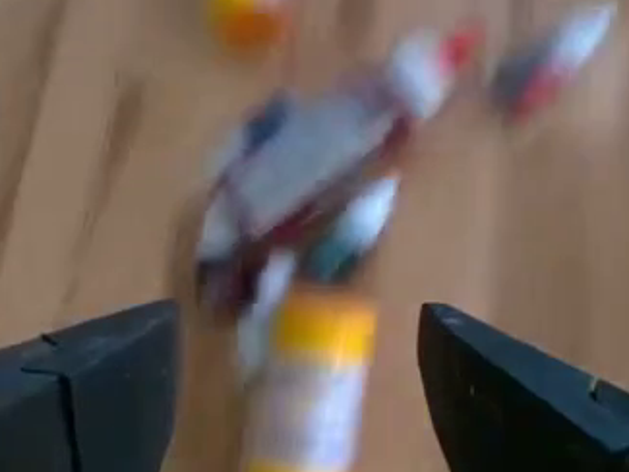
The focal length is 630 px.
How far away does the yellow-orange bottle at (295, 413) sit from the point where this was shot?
213mm.
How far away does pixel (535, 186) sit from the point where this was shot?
251mm.
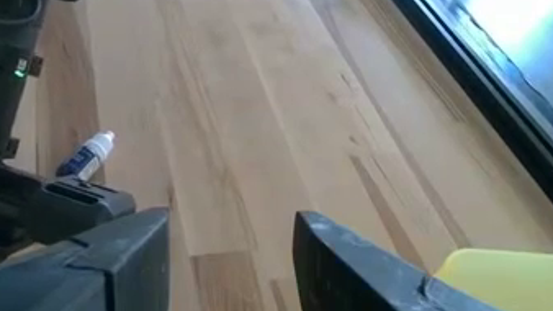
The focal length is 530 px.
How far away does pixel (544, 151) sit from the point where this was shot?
438mm.
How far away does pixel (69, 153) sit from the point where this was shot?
343mm.
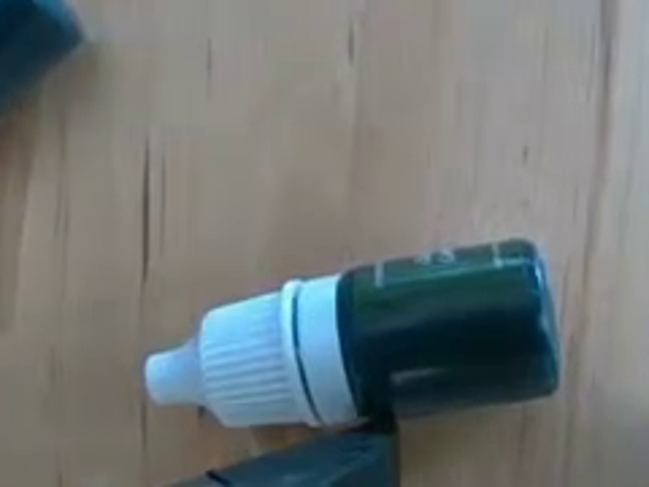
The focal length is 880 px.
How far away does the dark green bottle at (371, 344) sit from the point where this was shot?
101mm.
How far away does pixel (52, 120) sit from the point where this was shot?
133mm.
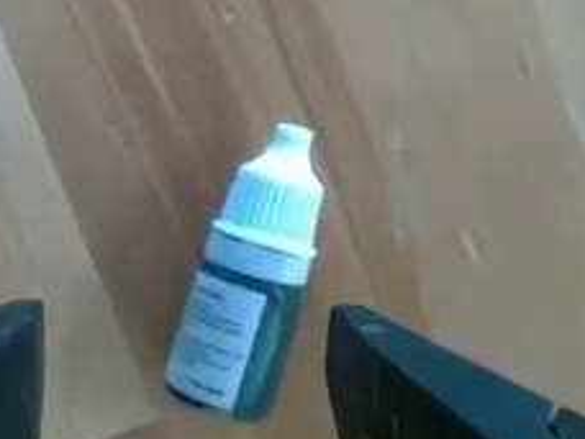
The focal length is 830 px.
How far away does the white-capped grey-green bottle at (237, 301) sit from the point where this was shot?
132mm.
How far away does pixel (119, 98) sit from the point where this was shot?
144mm.
